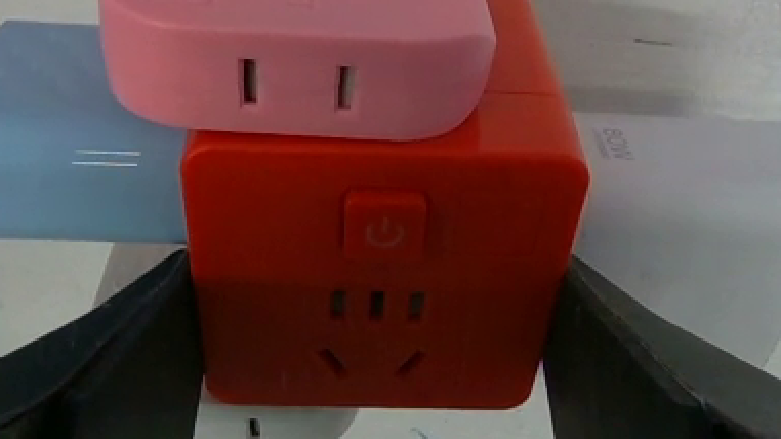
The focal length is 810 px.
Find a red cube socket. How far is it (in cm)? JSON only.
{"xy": [374, 273], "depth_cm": 12.5}
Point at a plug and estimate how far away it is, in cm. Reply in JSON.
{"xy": [292, 1], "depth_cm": 10.8}
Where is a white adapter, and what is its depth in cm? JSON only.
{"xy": [710, 220], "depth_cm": 14.3}
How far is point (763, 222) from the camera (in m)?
0.14
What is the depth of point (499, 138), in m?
0.12
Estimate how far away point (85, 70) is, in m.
0.14
